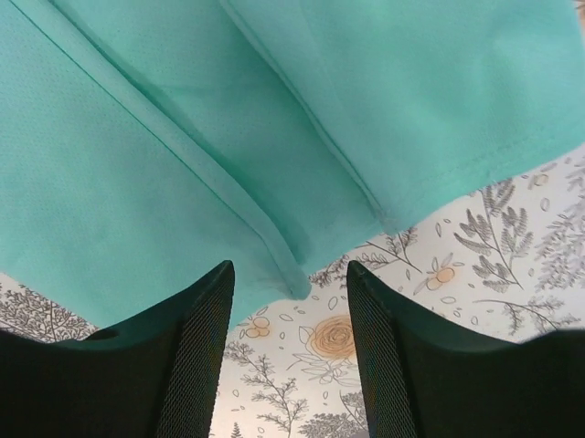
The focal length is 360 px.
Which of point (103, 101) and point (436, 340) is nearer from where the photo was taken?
point (436, 340)

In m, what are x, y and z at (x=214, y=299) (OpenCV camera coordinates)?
(-0.024, 0.023, 0.108)

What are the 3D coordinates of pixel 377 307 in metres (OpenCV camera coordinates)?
(0.022, 0.022, 0.094)

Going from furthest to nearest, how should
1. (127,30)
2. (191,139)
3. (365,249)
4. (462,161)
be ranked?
(365,249) → (462,161) → (191,139) → (127,30)

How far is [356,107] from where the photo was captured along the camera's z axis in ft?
0.475

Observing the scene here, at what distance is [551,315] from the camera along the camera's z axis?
23.3cm

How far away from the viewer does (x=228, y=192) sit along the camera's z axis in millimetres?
158

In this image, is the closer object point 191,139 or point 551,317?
point 191,139

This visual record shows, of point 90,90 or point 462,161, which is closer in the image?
point 90,90

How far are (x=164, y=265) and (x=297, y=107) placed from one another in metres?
0.099

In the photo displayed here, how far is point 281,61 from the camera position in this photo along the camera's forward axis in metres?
0.132

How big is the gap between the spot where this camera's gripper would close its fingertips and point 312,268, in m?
0.040

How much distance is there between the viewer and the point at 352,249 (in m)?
0.184

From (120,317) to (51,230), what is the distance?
0.192ft

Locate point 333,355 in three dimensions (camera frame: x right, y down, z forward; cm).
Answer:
(2.6, 8.5, 22.8)

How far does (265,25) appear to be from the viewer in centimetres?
12.5

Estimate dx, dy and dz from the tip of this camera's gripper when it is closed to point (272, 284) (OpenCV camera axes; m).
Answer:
(-0.009, 0.013, 0.040)

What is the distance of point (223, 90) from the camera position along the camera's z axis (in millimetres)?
135

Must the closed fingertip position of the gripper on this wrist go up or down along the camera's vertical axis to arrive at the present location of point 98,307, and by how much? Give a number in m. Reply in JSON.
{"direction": "down", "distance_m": 0.025}

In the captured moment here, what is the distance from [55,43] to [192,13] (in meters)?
0.048

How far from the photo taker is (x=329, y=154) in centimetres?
15.4

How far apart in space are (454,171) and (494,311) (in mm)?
111

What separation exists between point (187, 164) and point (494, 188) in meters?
0.145

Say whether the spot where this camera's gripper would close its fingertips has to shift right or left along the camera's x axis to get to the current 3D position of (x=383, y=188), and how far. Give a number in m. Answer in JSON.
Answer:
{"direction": "right", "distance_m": 0.043}

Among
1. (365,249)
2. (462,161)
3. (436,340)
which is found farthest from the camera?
(365,249)

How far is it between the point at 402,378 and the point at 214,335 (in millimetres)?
59

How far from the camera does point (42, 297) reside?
6.96 inches
